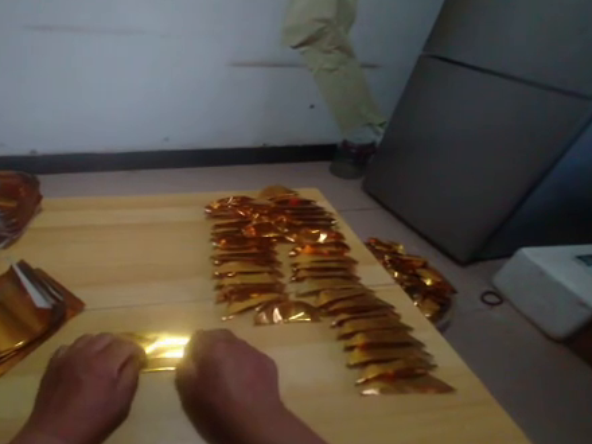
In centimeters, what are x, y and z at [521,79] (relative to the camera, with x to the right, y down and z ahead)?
(57.7, -50.0, 119.4)

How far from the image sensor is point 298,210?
0.705 meters

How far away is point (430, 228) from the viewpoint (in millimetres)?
1603

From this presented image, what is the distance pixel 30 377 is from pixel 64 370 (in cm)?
6.4

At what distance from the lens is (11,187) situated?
555 mm

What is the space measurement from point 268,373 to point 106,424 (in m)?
0.148

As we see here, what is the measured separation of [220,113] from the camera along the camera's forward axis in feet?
5.511

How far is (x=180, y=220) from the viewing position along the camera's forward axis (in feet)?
2.140

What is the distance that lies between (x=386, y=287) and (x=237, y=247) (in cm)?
20.9

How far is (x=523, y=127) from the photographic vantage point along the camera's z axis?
1.230 metres

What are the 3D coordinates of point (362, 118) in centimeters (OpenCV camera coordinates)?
(29.2, -62.3, 194.6)

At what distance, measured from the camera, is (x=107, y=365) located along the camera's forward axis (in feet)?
1.213

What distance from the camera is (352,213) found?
165.6 centimetres

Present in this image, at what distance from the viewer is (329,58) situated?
1.616m

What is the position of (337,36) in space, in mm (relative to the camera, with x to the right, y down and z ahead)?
(153, -912, 1542)

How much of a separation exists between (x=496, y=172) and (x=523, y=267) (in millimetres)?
351
